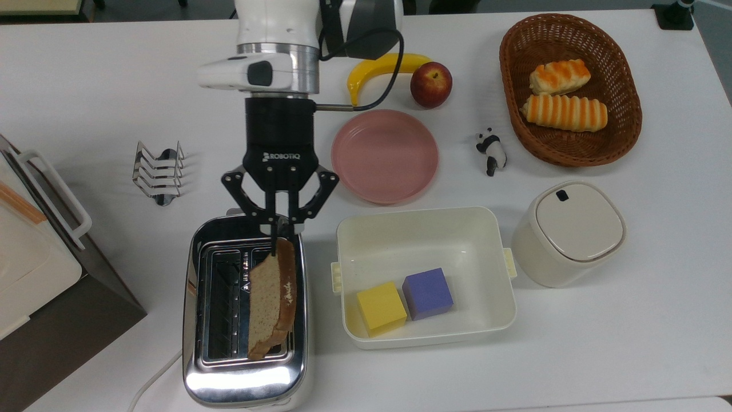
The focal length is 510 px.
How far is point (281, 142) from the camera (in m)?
0.535
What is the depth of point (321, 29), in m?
0.595
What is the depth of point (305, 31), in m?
0.529
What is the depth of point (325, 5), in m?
0.584
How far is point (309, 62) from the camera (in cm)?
53.4
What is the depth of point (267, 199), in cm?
56.1
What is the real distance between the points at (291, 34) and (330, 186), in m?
0.166
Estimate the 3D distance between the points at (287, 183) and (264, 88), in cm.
10.5
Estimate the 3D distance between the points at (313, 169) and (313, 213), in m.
0.049
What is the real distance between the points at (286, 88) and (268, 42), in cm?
5.0
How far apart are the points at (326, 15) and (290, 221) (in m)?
0.240
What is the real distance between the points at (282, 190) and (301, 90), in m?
0.114
